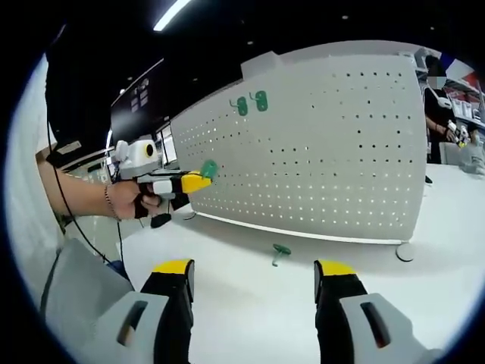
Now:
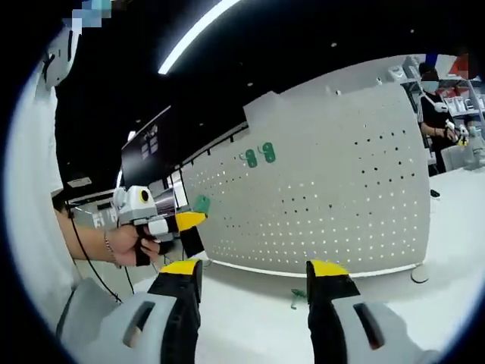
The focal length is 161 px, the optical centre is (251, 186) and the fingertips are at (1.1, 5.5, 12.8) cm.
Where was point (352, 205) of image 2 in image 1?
[344, 162]
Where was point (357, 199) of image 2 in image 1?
[350, 158]
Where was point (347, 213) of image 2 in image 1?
[338, 169]
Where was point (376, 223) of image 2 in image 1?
[367, 187]
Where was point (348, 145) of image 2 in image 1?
[345, 109]
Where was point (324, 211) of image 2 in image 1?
[314, 166]
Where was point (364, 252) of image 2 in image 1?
[351, 216]
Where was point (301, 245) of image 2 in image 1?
[287, 199]
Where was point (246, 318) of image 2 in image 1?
[227, 273]
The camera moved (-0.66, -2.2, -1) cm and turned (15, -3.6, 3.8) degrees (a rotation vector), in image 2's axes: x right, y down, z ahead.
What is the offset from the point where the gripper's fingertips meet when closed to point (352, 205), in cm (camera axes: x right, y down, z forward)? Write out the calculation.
Same point in image 1: (344, 162)
Lens distortion: too large to triangulate
Depth by eye ~ 25.9 cm
Right of the camera ~ 18.9 cm
Down from the camera ~ 3.5 cm
From the fingertips = (right, down, depth) - fingertips = (18.9, 3.5, 25.9) - (1.1, 5.5, 12.8) = (17.8, -2.0, 13.1) cm
Would closing now pinch that exact spot? no
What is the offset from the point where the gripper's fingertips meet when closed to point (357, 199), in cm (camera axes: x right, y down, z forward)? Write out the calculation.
Same point in image 1: (350, 158)
Lens distortion: too large to triangulate
Depth by eye ~ 25.1 cm
Right of the camera ~ 19.6 cm
Down from the camera ~ 2.5 cm
From the fingertips = (right, down, depth) - fingertips = (19.6, 2.5, 25.1) - (1.1, 5.5, 12.8) = (18.5, -3.0, 12.3) cm
Would closing now pinch that exact spot? no
